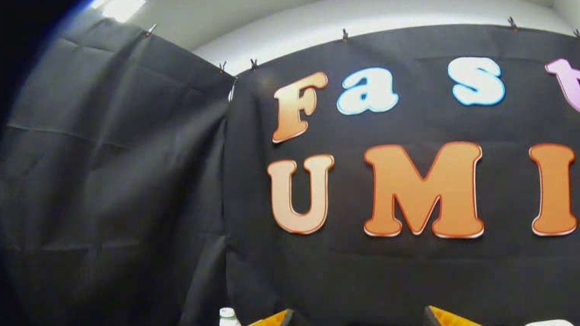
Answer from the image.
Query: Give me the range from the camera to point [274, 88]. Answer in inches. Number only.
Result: 44.4
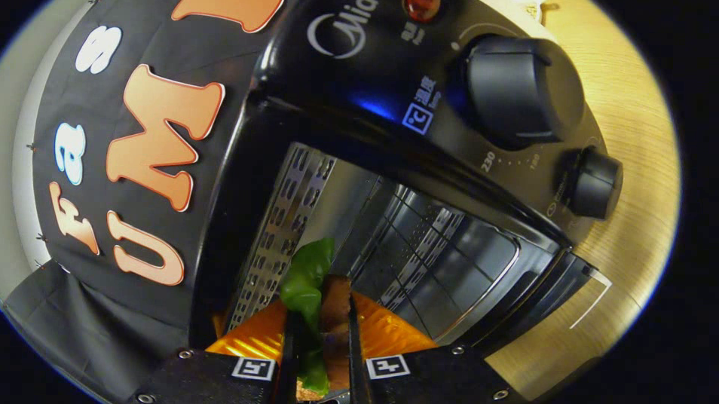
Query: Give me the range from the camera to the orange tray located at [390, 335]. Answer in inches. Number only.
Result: 3.7
